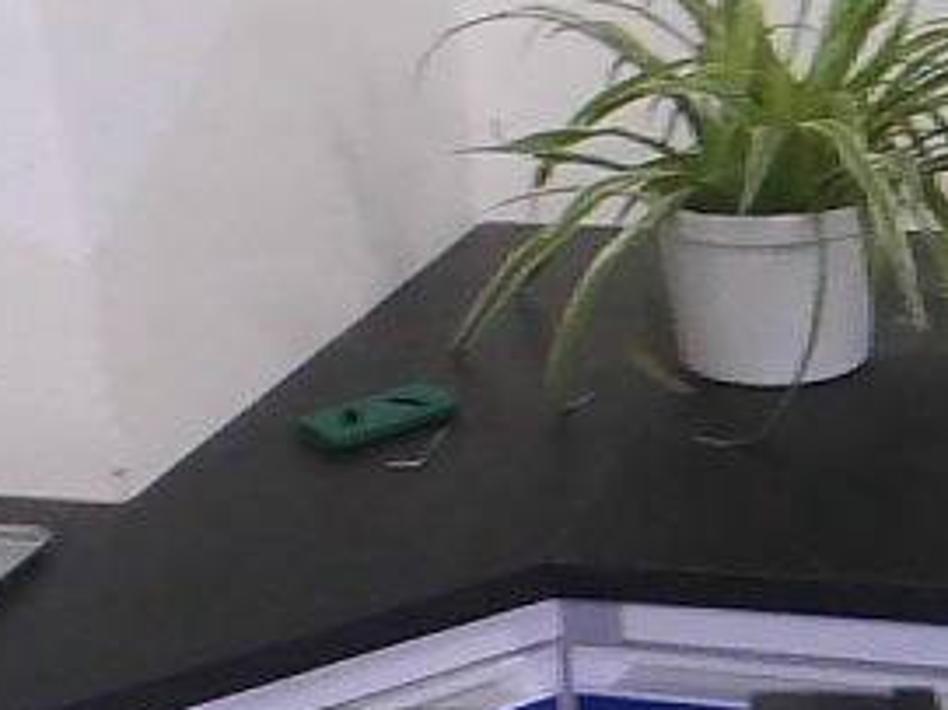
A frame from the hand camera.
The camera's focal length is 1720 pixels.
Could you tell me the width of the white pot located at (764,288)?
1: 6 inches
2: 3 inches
1
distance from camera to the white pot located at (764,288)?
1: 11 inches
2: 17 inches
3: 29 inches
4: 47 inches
4
